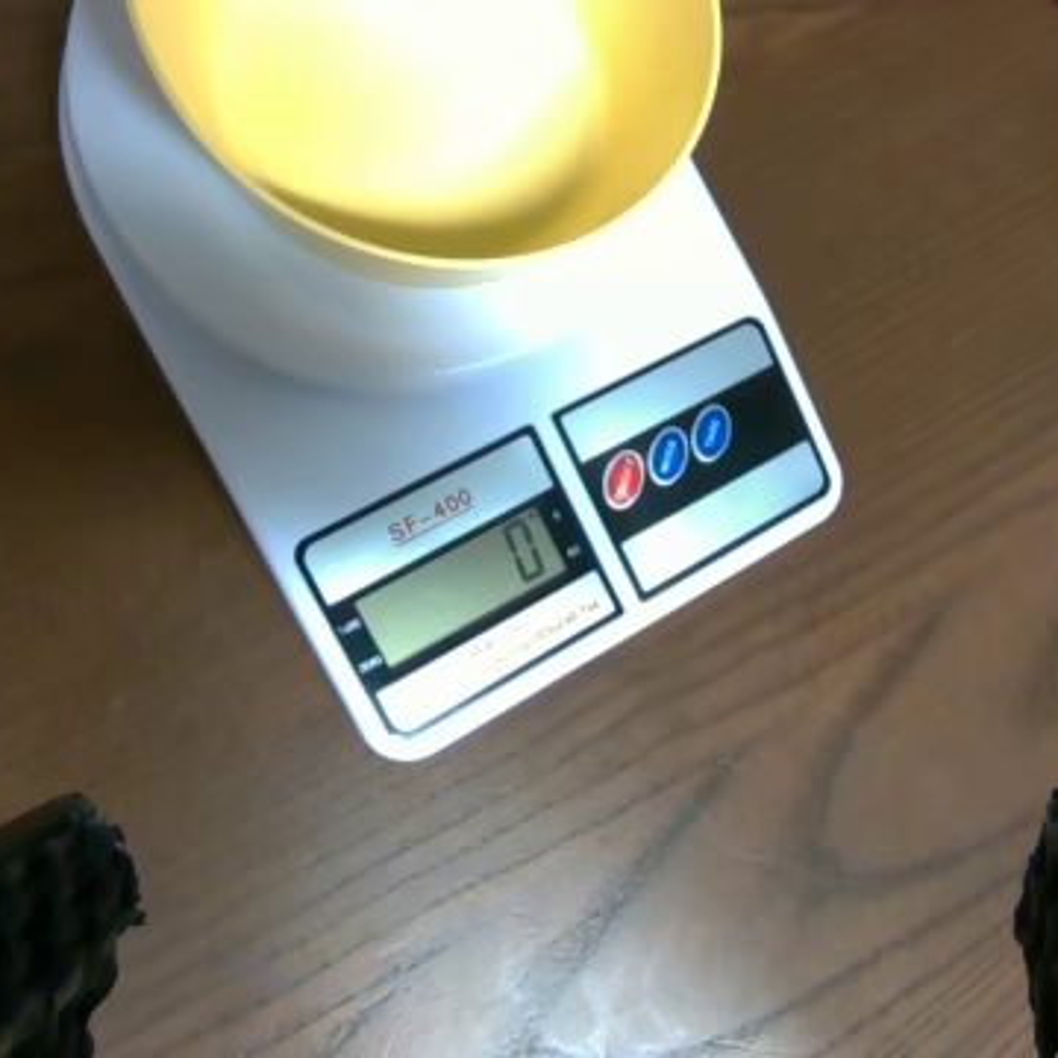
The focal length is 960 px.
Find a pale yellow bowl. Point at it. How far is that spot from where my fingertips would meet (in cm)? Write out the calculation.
Where the fingertips would meet: pixel (575, 867), depth ≈ 9.5 cm
Pale yellow bowl: pixel (448, 130), depth ≈ 22.6 cm
Forward = object depth − fingertip depth = 22.6 − 9.5 = 13.1 cm
Right of the fingertips ≈ -3.2 cm
Down from the fingertips ≈ -12.8 cm
Distance = √(forward² + right² + down²) = √(13.1² + (-3.2)² + (-12.8)²) = 18.6 cm
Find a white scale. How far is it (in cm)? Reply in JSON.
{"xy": [521, 451], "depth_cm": 24.4}
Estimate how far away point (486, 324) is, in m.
0.229
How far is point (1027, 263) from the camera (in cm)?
32.2
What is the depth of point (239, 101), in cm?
21.0
